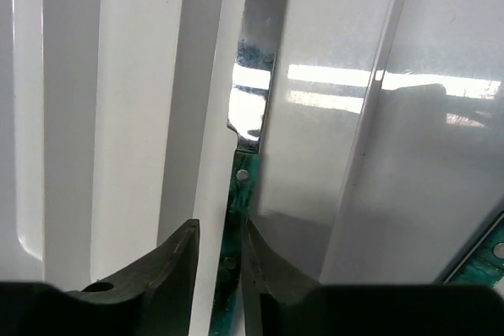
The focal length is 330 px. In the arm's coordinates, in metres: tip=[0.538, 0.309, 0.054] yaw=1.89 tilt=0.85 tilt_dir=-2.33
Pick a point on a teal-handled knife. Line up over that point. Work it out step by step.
Teal-handled knife: at (238, 203)
Spot straight below the gripper: (233, 221)
Gap right in the picture ≈ 0.003 m
Gap up in the picture ≈ 0.009 m
Picture right, in the arm's axes = (cos(yaw), sin(yaw)) = (cos(1.89), sin(1.89)) = (-0.314, 0.949)
Picture up, in the arm's axes = (-sin(yaw), cos(yaw)) = (-0.949, -0.314)
Move = gap right · picture right + gap up · picture up = 0.003 · (-0.314, 0.949) + 0.009 · (-0.949, -0.314) = (-0.009, 0.000) m
New position = tip + move = (0.538, 0.309) + (-0.009, 0.000) = (0.529, 0.309) m
Distance to move = √((-0.009)² + 0.000²) = 0.009 m
Lined up before the move (within 0.02 m)? 0.009 < 0.02, so yes
